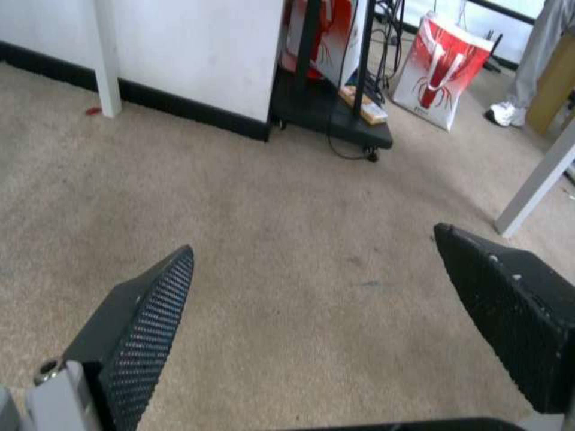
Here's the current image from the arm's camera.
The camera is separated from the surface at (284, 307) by 55.6 cm.
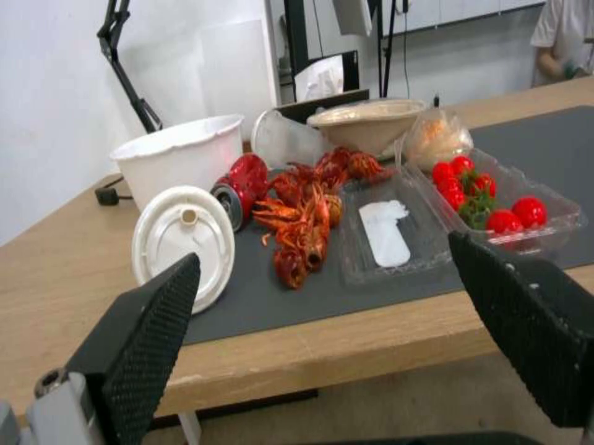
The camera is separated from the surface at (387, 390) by 105.5 cm.
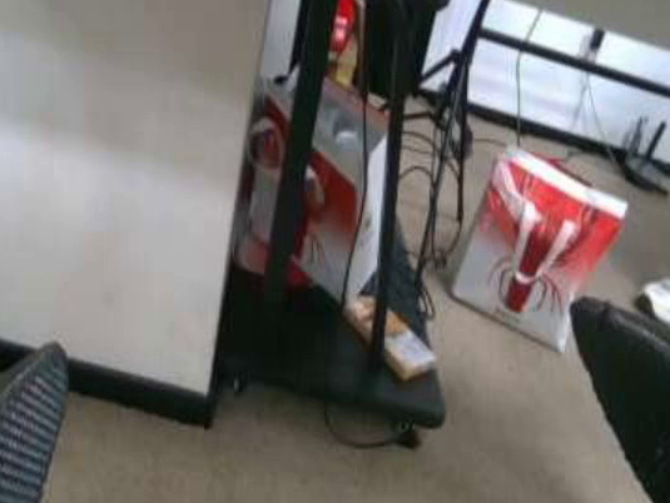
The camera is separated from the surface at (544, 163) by 148.6 cm.
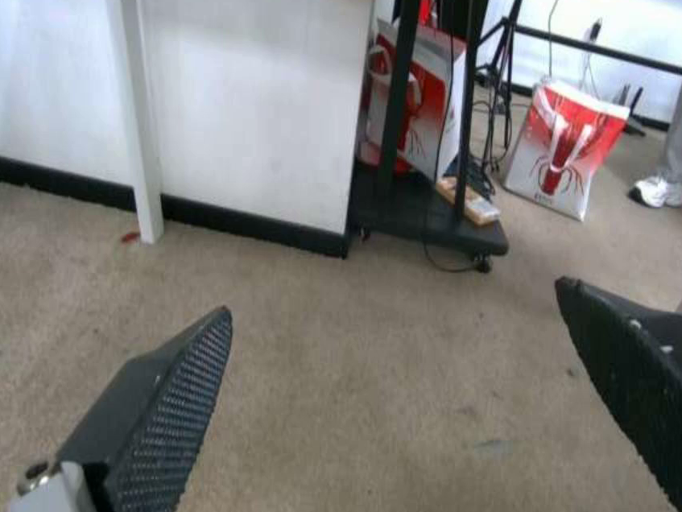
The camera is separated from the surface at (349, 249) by 95.1 cm.
